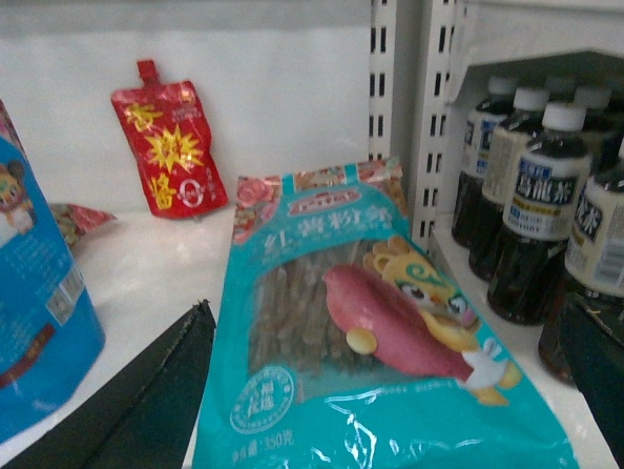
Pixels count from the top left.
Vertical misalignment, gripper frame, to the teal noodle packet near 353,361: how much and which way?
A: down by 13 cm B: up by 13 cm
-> A
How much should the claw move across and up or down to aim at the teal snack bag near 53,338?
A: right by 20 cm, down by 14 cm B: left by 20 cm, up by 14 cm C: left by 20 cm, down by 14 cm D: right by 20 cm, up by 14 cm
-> C
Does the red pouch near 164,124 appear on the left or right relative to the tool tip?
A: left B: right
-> A
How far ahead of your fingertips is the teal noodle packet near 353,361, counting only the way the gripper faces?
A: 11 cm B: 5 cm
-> A
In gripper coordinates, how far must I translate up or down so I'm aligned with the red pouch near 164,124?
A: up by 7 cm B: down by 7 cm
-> B
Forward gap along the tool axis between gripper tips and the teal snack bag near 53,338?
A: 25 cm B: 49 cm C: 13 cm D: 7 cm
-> C
